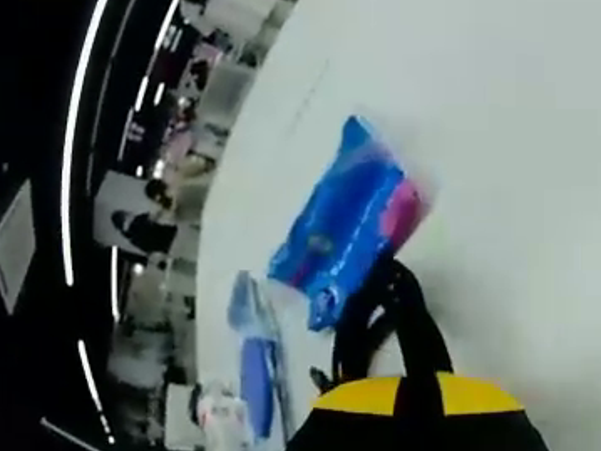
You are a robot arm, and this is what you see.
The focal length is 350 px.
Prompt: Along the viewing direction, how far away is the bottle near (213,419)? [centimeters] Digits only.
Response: 36.5

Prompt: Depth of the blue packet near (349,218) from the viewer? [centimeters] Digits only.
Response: 22.6

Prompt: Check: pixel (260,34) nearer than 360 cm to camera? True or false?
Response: true

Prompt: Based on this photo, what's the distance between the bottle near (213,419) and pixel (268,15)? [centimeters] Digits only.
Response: 269.0

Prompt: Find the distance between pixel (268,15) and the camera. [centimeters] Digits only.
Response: 237.3

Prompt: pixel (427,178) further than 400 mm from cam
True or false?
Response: false

